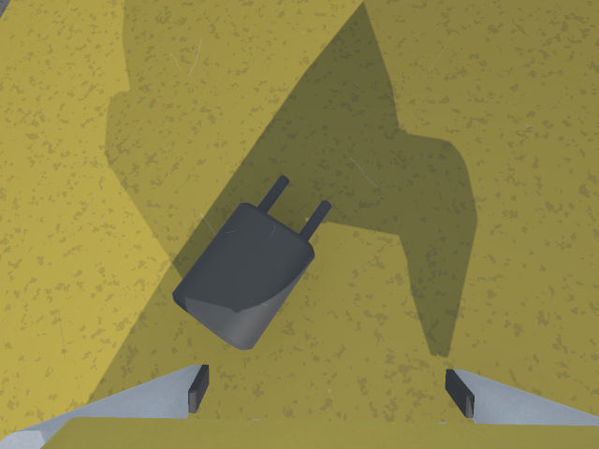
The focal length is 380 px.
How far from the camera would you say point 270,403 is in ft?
0.426

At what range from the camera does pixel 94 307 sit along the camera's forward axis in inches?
5.81

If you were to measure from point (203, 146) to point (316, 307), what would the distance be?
0.279ft

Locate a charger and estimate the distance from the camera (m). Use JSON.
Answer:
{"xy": [248, 270], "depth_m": 0.122}

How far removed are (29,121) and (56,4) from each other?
73 mm

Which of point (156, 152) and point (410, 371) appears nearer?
point (410, 371)

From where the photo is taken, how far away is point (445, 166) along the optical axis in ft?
0.491

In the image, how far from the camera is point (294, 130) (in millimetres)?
162

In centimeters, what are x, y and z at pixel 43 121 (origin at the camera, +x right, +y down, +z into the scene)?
(-12.2, -4.9, 18.0)

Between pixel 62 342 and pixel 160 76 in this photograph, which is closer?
pixel 62 342

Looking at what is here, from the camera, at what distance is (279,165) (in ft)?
0.518

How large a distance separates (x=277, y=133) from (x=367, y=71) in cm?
4.9

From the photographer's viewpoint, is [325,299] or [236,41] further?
[236,41]

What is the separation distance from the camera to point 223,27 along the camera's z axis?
0.185 meters

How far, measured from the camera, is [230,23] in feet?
0.608

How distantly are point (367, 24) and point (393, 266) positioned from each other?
114 mm

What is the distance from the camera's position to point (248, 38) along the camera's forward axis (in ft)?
0.594

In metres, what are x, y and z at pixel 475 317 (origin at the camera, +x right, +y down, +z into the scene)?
(0.061, 0.032, 0.131)
